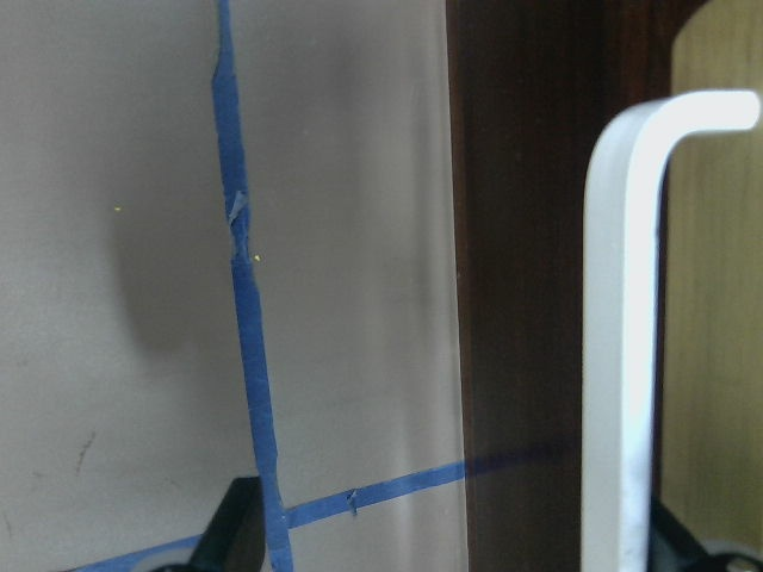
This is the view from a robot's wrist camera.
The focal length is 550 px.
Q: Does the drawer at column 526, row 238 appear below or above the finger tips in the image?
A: Above.
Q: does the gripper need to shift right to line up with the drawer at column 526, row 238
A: Yes.
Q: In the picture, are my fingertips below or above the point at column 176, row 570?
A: Above.
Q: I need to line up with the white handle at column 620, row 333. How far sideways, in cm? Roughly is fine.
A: Right: 4 centimetres.
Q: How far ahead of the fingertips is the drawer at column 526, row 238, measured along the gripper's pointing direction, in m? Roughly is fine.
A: 0.05 metres.
